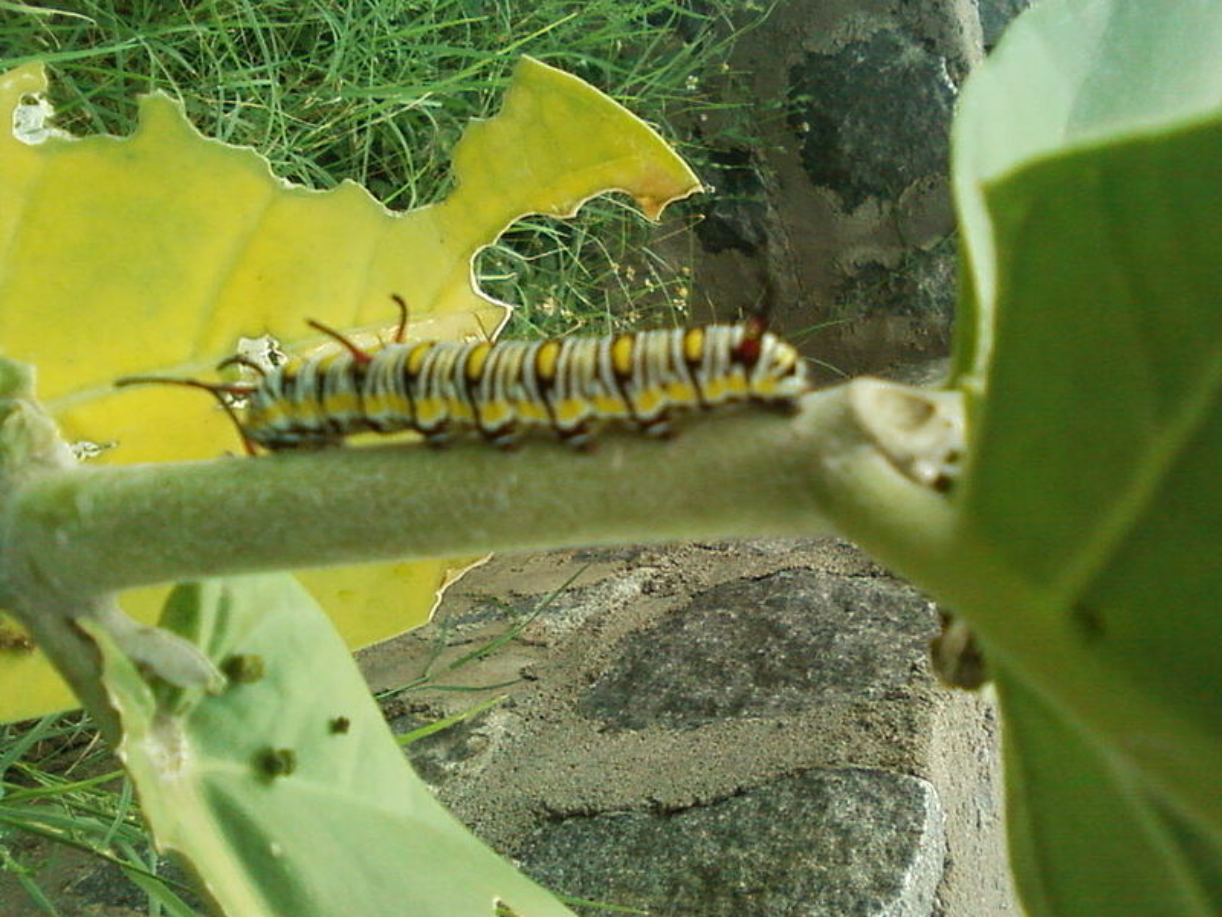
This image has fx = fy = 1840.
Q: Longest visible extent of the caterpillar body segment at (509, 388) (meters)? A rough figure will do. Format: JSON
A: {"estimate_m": 0.05}
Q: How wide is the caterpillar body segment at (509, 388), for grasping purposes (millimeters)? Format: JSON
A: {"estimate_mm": 6}
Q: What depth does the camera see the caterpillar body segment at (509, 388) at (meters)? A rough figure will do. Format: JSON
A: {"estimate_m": 0.12}
